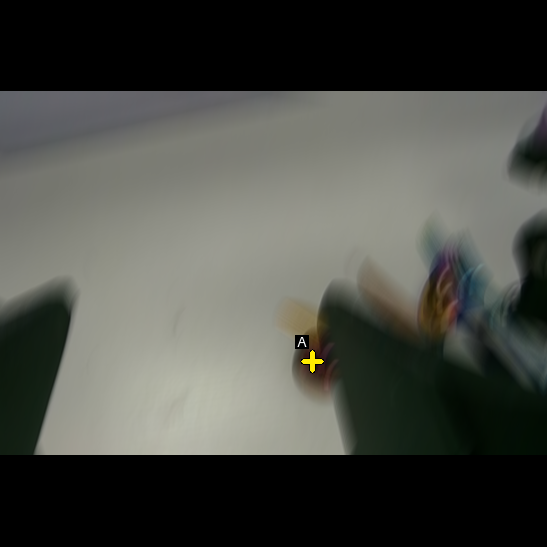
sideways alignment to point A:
Right by 97 millimeters.
